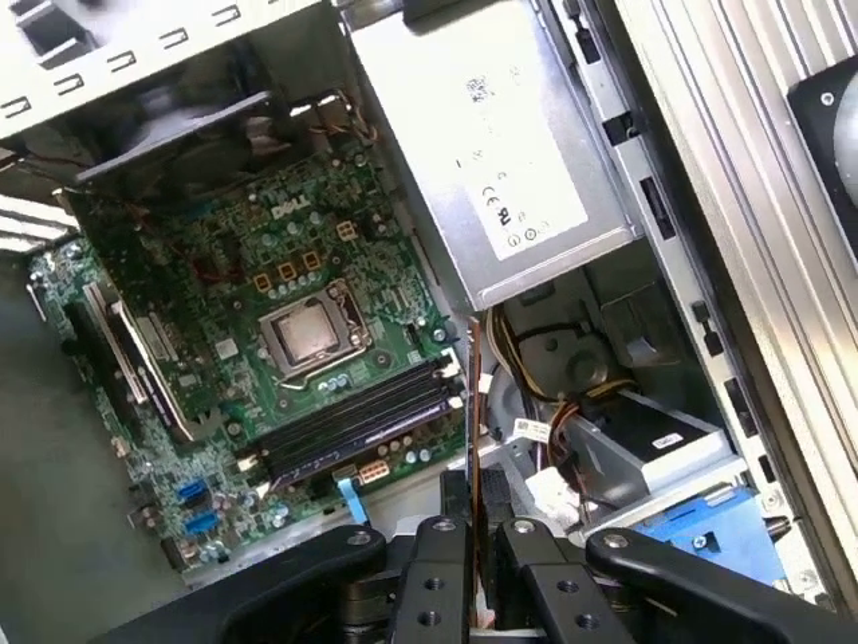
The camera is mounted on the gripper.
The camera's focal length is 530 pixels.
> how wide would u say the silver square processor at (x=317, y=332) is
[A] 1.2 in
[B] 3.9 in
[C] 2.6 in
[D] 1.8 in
[C]
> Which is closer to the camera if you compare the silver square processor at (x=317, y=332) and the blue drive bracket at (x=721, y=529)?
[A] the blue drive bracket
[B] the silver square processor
[A]
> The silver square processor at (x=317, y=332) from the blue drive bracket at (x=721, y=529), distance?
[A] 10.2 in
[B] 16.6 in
[A]
